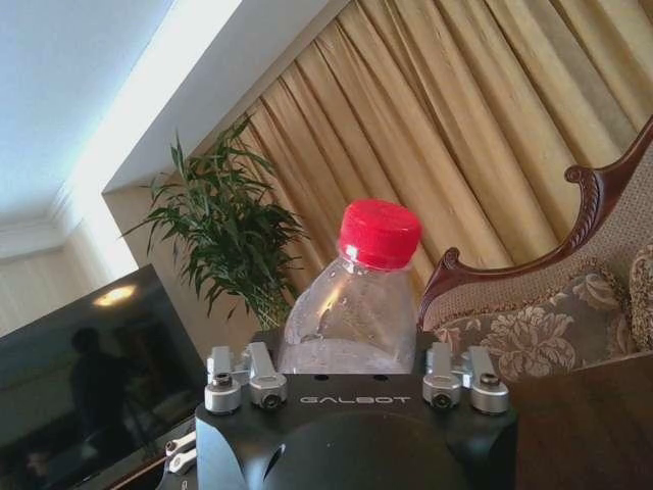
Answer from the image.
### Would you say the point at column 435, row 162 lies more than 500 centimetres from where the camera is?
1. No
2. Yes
1

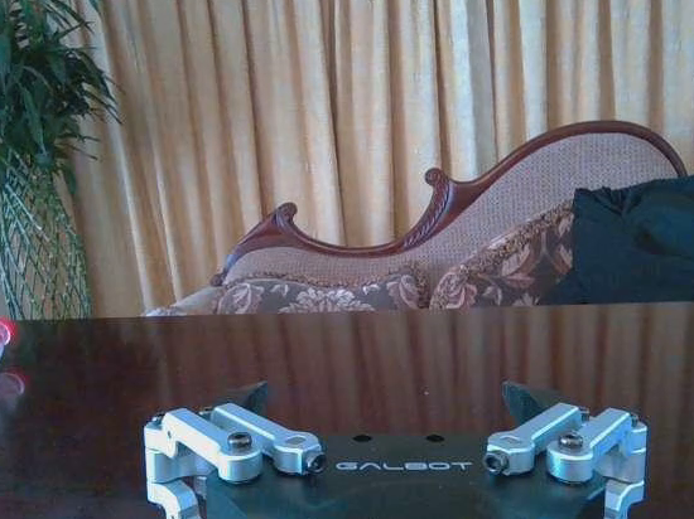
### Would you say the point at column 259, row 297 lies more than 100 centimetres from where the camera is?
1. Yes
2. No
1

